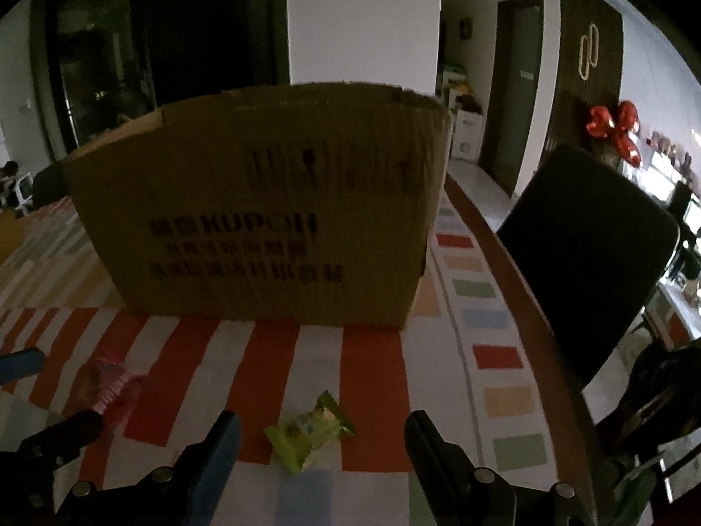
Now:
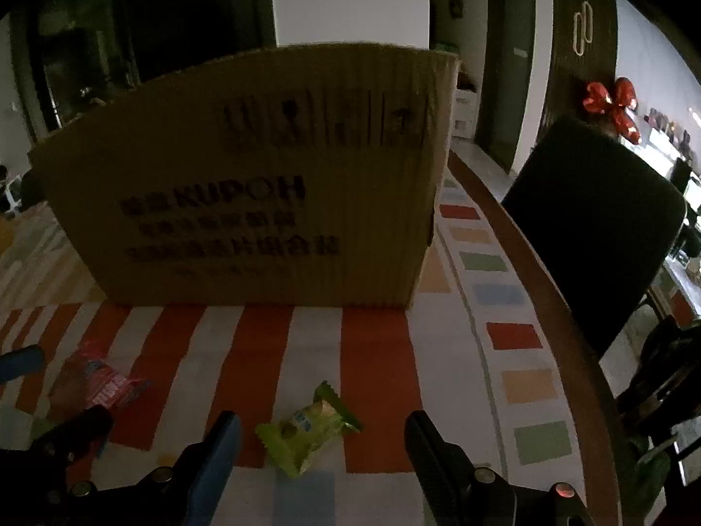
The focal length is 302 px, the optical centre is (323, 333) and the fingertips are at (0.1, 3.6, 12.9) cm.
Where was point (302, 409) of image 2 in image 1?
[306, 414]
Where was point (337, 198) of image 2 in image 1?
[344, 234]
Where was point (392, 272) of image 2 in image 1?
[388, 298]
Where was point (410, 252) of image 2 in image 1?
[405, 282]
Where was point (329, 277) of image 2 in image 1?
[333, 301]
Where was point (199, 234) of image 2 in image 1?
[220, 257]
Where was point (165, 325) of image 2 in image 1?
[182, 335]
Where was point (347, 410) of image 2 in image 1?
[345, 417]
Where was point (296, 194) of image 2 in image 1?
[310, 229]
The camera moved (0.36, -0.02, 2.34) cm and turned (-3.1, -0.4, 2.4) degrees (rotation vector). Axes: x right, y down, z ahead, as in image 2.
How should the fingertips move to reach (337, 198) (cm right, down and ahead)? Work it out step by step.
In image 1: (344, 234)
Lens distortion: too large to triangulate
Depth by eye ≈ 12.4 cm
Right of the camera ≈ 0.6 cm
Down from the camera ≈ -6.0 cm
From the fingertips = (right, down, depth) - fingertips = (0.6, -6.0, 12.4) - (0.1, 3.6, 12.9) = (0.5, -9.6, -0.5) cm
If I closed now, would that point be between the fingertips? no
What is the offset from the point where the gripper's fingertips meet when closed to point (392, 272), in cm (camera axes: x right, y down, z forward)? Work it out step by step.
In image 1: (388, 298)
Lens distortion: small
Corrected for the turn = (388, 298) rotated by (3.1, 0.4, -2.4) degrees = (389, 278)
Shift in y = 278 - 272 = 6 px, too small to triangulate
Depth by eye ≈ 16.2 cm
Right of the camera ≈ 3.8 cm
Down from the camera ≈ -3.4 cm
From the fingertips = (right, down, depth) - fingertips = (3.8, -3.4, 16.2) - (0.1, 3.6, 12.9) = (3.7, -7.0, 3.3) cm
If I closed now, would that point be between the fingertips? no
